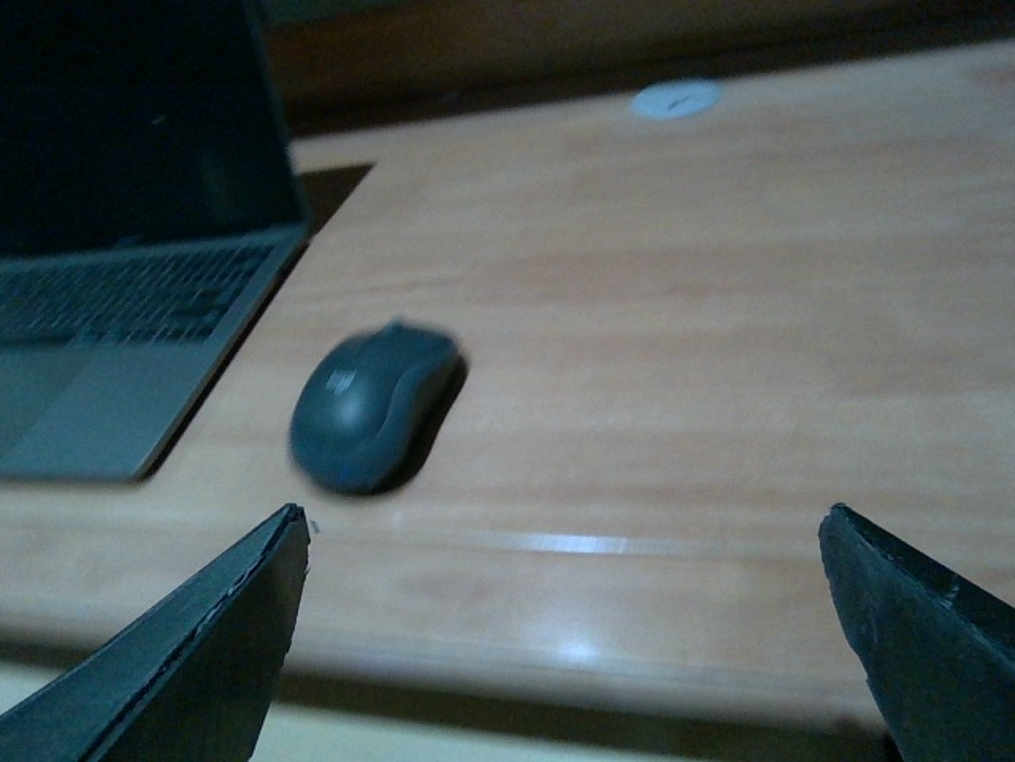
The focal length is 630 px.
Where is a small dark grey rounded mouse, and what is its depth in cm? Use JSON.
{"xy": [373, 411], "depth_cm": 25.6}
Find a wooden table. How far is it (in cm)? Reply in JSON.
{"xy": [716, 318], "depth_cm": 32.1}
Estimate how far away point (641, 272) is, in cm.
36.2
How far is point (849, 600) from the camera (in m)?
0.093
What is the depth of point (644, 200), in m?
0.418
